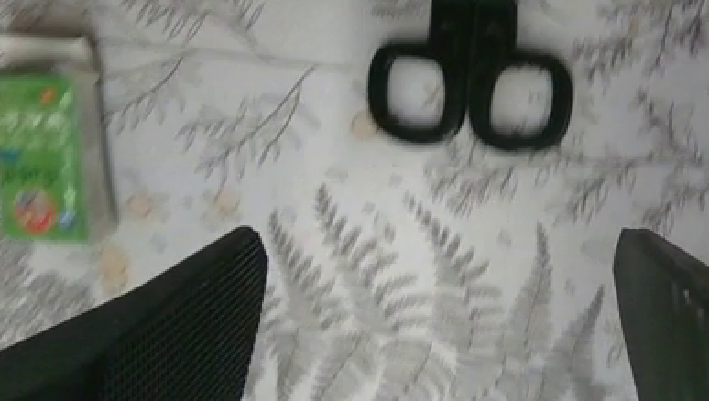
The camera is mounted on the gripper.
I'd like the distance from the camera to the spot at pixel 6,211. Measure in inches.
The spot at pixel 6,211 sits about 10.9 inches away.
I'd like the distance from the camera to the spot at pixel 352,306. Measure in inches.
The spot at pixel 352,306 sits about 10.7 inches away.
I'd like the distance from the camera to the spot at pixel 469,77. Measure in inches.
The spot at pixel 469,77 sits about 9.3 inches away.
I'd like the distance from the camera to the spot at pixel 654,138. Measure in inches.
The spot at pixel 654,138 sits about 9.0 inches away.
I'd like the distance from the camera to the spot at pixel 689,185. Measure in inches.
The spot at pixel 689,185 sits about 9.0 inches away.
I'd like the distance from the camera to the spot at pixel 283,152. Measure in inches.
The spot at pixel 283,152 sits about 10.4 inches away.
